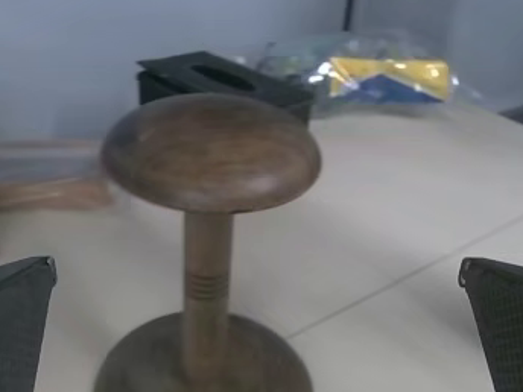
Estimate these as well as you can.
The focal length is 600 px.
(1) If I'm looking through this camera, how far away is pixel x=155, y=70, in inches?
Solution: Close to 29.2 in.
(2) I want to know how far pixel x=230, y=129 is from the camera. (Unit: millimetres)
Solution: Around 324 mm.
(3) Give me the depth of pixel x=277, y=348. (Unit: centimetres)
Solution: 45.0 cm, roughly.
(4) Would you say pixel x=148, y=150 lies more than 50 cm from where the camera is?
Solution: no
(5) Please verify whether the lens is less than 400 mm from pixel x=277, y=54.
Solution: no
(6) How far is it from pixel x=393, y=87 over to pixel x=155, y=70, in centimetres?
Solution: Straight line: 33.4 cm.
